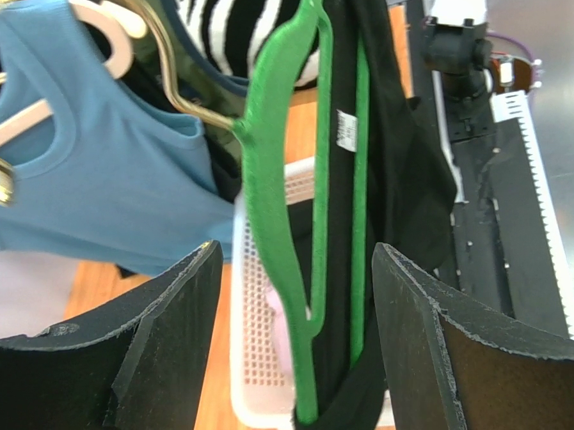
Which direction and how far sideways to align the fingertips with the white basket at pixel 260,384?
Left by 5.1 centimetres

